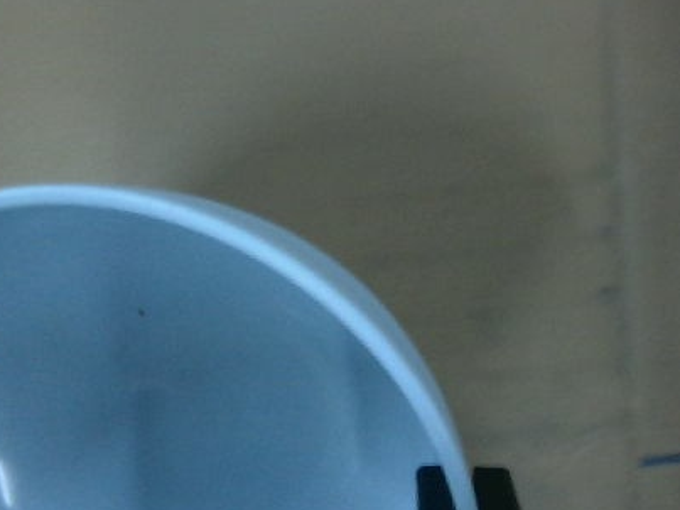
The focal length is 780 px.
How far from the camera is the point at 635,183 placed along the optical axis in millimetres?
234

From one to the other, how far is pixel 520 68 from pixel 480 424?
11.3 centimetres

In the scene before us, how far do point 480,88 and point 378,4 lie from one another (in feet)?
0.13

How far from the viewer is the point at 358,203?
244mm

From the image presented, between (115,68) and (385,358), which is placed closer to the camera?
(385,358)

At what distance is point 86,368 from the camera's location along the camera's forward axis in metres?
0.18

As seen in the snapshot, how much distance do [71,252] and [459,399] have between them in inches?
5.18

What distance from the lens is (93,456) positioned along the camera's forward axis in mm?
191

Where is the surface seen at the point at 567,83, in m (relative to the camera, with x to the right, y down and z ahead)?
(0.070, -0.053, 0.233)

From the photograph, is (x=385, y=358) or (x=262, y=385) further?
(x=262, y=385)

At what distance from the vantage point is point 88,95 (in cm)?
24.9

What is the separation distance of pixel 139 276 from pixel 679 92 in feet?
0.55

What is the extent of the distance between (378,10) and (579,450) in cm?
15.1

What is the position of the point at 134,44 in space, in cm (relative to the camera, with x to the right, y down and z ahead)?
(-6.3, -6.5, 24.5)

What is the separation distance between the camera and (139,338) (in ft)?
0.61

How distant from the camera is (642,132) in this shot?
232 mm

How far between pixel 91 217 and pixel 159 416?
2.25 inches

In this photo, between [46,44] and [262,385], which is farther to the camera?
[46,44]

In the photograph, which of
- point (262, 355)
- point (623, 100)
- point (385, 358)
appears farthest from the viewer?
point (623, 100)

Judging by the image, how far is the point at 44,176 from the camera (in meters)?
0.25

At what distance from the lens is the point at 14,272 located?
16.3 centimetres

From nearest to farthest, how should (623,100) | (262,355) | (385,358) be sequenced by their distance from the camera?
(385,358), (262,355), (623,100)

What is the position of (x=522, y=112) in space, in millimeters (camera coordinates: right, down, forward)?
(56, -44, 236)
